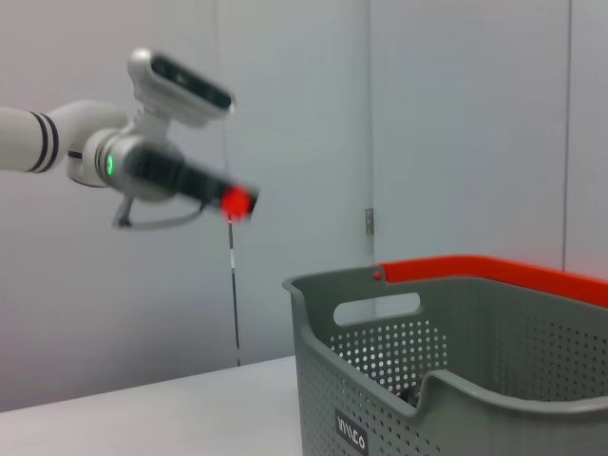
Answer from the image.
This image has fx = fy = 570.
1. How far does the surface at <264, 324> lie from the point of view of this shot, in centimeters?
About 99.0 centimeters.
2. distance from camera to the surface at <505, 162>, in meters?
About 0.674 meters.
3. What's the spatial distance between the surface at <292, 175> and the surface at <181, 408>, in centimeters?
About 40.1 centimeters.
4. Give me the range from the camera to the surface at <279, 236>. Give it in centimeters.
About 96.5 centimeters.
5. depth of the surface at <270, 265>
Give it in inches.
About 38.3 inches.
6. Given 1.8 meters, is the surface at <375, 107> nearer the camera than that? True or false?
True.
